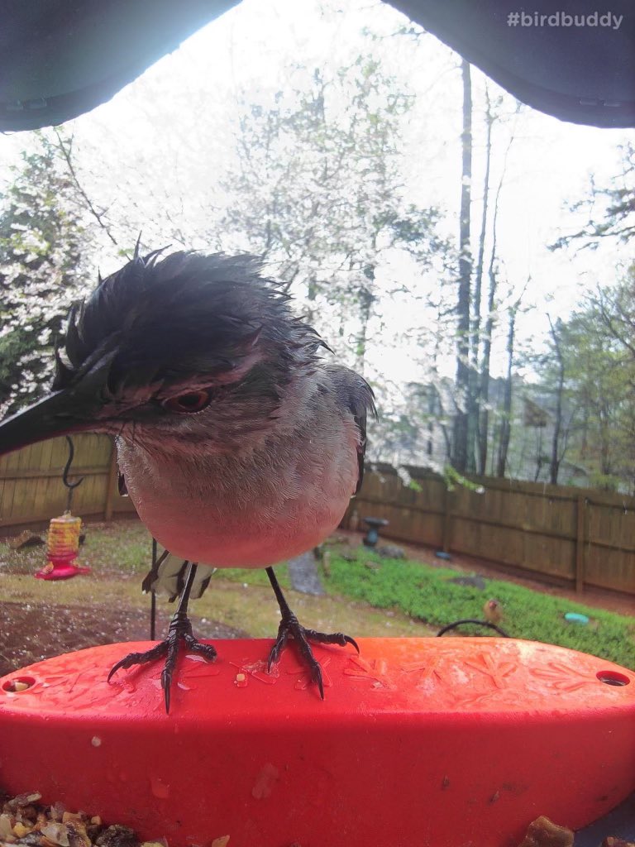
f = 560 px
I'd like the distance from the camera to the hummingbird feeder located at (64, 535). (Unit: m) A rough figure will do. Number only.
=> 1.52
Checking: how far is the hummingbird feeder located at (64, 535) from the surface at (287, 490)? (Unit: m) A rough figure will do. Number only.
=> 0.76
i need the depth for the surface at (232, 510)
(Unit: m) A rough figure will do. Number only.
=> 1.09
Find the depth of the surface at (394, 721). (Unit: m) A rough figure will do. Number only.
=> 1.07
Say which is nearer to the lens: the surface at (287, 490) or the surface at (130, 295).
=> surface at (130, 295)
Can you measure the surface at (394, 721) to the surface at (232, 510)? (Unit: m) A rough figure will do. Number only.
=> 0.51
